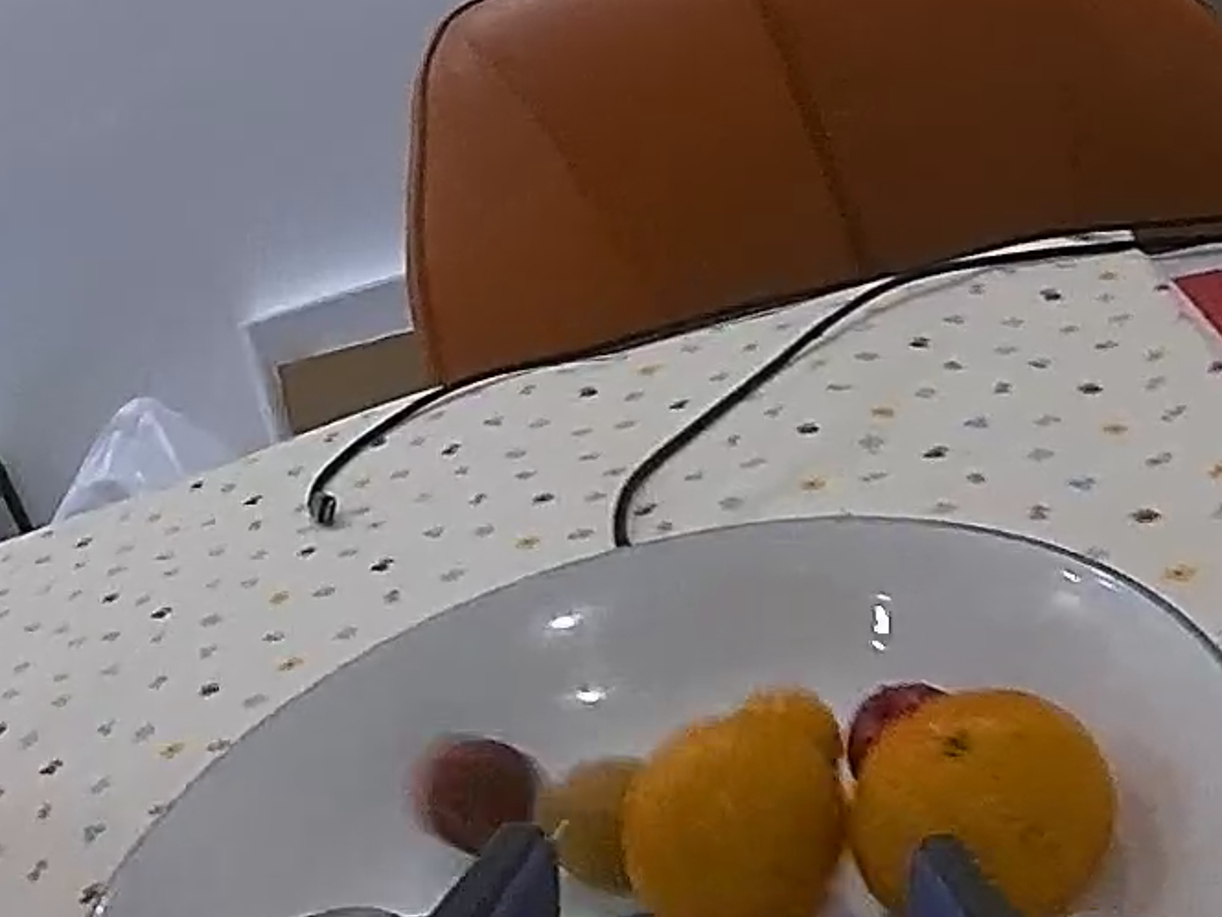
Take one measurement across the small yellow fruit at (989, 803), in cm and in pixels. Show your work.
True size ≈ 4.2 cm
Opposite edges: (854, 795), (1113, 811)
Apparent size = √((1113 - 854)² + (811 - 795)²) = 259 px
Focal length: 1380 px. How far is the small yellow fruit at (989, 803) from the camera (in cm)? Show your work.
Depth = focal length · true size / apparent size = 1380 · 4.2 / 259 = 22.4 cm
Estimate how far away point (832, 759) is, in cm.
23.9
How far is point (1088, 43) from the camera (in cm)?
69.0
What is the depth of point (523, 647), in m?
0.298
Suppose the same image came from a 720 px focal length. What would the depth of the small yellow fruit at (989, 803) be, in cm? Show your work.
Depth = focal length · true size / apparent size = 720 · 4.2 / 259 = 11.7 cm
